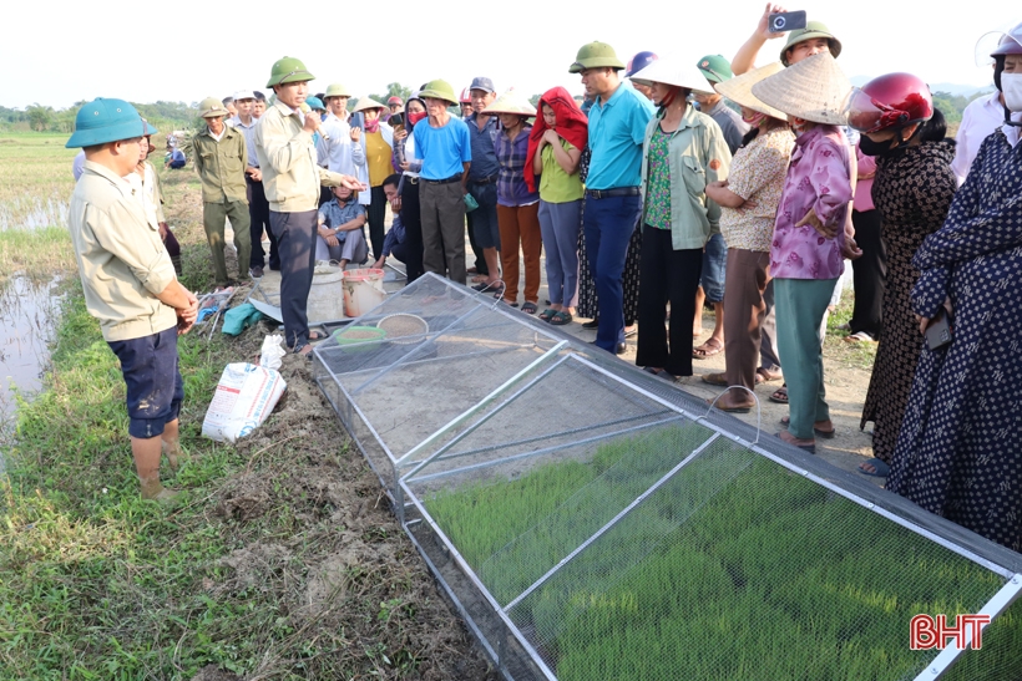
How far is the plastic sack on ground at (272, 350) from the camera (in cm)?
525.8
